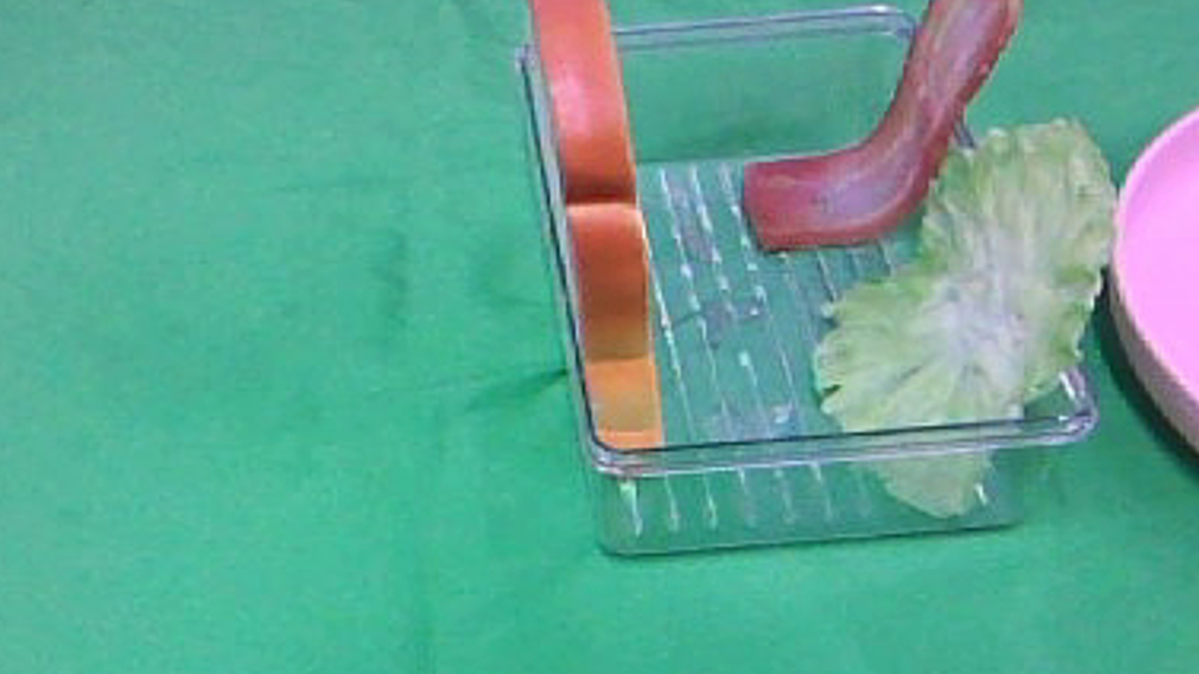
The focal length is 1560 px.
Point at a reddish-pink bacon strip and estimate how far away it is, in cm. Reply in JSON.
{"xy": [838, 195], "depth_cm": 53.7}
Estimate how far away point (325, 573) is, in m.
0.446
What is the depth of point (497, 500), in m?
0.461
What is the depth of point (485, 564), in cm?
44.7
